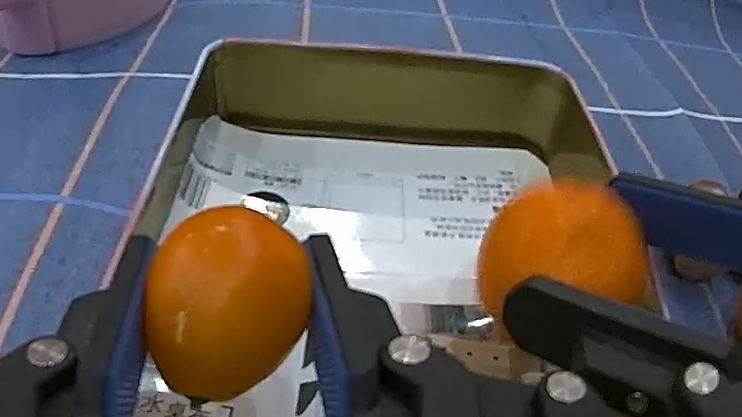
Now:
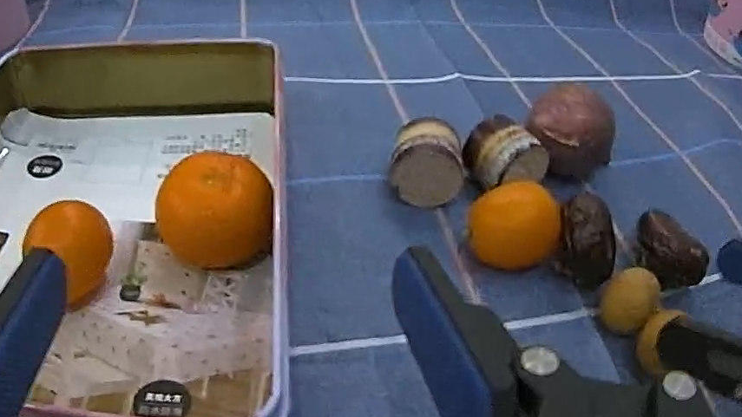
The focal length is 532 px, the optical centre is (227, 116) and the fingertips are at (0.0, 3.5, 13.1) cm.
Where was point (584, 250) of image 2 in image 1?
out of view
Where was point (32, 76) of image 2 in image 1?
[233, 75]
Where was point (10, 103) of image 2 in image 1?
[203, 112]
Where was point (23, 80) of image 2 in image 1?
[223, 80]
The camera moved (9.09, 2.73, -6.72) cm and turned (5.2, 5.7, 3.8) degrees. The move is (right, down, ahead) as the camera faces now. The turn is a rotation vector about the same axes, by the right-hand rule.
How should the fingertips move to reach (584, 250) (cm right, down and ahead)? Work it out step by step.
Match in image 1: out of view, so can't triangulate
Depth by eye ≈ 16.5 cm
Right of the camera ≈ 13.7 cm
Down from the camera ≈ 5.1 cm
Offset = (right, down, depth) − fingertips = (13.7, 5.1, 16.5) − (0.0, 3.5, 13.1) = (13.7, 1.6, 3.4) cm
Is that point where the fingertips would close? no
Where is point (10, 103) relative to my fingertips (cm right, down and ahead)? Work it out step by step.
Match in image 1: (203, 112)
Lens distortion: too large to triangulate
Depth by eye ≈ 28.2 cm
Right of the camera ≈ -12.2 cm
Down from the camera ≈ -0.7 cm
Offset = (right, down, depth) − fingertips = (-12.2, -0.7, 28.2) − (0.0, 3.5, 13.1) = (-12.2, -4.2, 15.1) cm
Is that point where the fingertips would close? no
